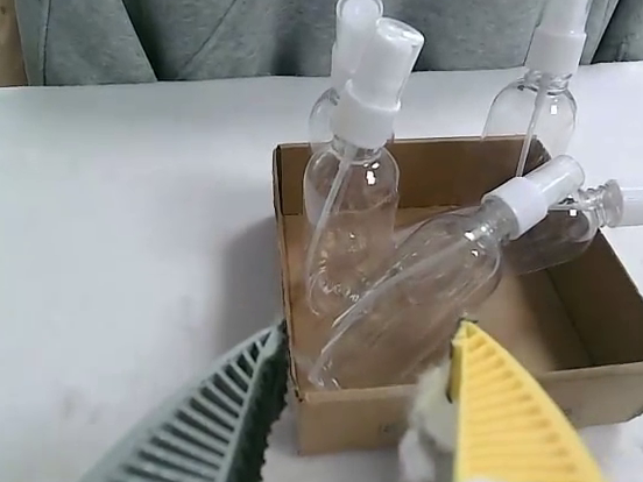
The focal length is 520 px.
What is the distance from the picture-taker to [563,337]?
10.81 inches

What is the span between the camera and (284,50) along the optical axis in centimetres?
46.0

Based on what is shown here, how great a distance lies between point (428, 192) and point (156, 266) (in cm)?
16.8

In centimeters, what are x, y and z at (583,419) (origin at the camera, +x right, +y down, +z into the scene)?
(11.6, 7.9, 23.4)

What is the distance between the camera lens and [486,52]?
1.593 feet

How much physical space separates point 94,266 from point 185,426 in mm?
219

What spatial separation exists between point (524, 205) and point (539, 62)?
7.3 centimetres

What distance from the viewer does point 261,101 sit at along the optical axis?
0.398 m

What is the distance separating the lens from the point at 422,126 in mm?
398

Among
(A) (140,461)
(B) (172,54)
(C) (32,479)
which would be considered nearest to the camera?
(A) (140,461)

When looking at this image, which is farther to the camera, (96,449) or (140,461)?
(96,449)

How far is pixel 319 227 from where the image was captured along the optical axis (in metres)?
0.242

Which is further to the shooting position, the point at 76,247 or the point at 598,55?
the point at 598,55

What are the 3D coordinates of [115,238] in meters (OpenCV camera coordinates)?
(-0.118, -0.002, 0.303)

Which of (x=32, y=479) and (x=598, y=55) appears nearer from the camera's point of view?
(x=32, y=479)

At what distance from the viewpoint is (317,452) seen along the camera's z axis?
0.727ft

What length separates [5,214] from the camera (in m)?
0.314

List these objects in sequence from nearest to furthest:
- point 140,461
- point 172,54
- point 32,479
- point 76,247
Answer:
point 140,461
point 32,479
point 76,247
point 172,54

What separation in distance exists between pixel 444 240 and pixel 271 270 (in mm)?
106

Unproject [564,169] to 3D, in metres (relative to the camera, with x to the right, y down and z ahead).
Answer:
(0.109, -0.032, 0.237)

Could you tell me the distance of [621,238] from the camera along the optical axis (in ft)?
1.020

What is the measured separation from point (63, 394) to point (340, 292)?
13.5 cm

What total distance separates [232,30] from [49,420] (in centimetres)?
34.1
